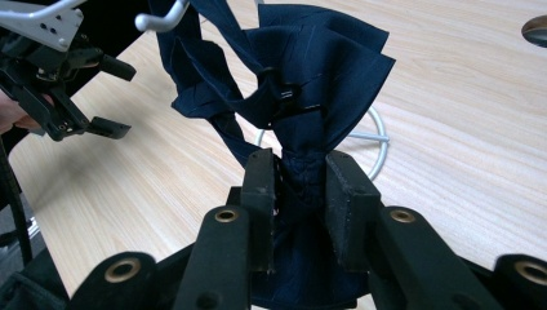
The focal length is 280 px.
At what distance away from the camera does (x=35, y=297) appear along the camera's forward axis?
309 mm

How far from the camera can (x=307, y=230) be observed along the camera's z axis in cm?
9.3

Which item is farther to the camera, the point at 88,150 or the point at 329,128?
the point at 88,150

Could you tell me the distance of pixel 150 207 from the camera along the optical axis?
317 mm

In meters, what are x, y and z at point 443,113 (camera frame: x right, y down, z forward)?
(0.164, -0.040, 0.268)

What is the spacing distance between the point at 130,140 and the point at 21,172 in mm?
192

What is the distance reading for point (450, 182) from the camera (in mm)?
236

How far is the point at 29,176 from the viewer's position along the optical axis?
408 millimetres

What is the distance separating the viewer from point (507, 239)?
0.205 m

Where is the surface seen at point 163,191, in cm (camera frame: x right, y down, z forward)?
(-12.7, 4.3, 32.3)

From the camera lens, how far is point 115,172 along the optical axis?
0.361 m

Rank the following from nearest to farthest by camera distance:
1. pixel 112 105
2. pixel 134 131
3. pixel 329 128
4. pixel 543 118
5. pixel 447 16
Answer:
pixel 329 128 → pixel 543 118 → pixel 447 16 → pixel 134 131 → pixel 112 105

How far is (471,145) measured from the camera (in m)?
0.246

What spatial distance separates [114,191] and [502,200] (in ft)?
1.303

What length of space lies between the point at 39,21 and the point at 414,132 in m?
0.355

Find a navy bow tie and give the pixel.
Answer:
(290, 84)

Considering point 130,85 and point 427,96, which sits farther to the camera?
point 130,85

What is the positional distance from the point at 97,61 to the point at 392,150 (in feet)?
1.185
